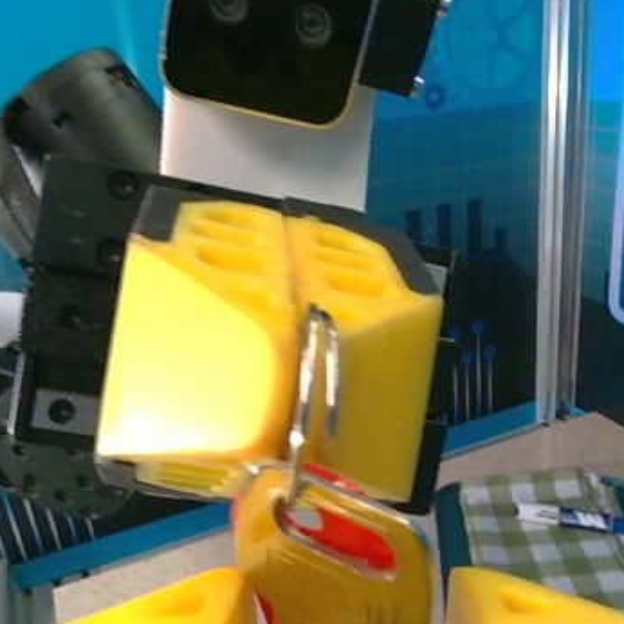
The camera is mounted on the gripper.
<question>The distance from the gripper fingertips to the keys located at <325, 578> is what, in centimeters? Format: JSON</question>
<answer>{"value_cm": 1.2}</answer>
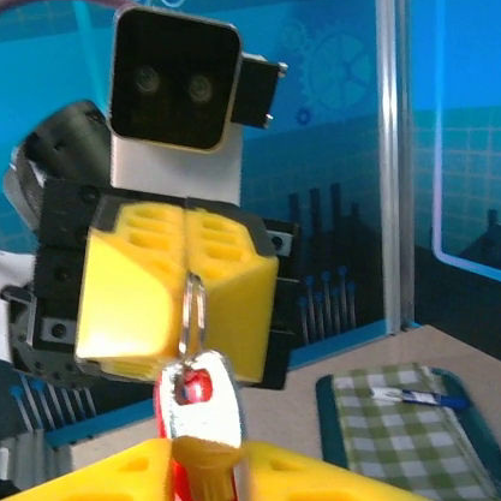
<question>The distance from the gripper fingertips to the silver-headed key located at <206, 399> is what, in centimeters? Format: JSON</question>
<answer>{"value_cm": 1.4}</answer>
